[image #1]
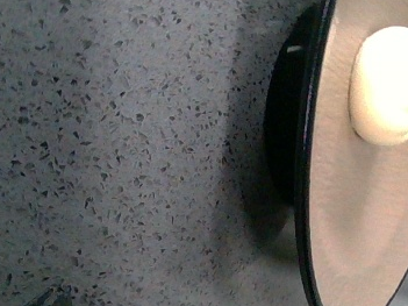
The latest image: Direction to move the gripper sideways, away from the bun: left.
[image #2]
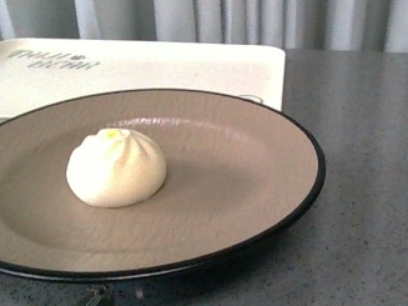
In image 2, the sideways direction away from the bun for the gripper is right.
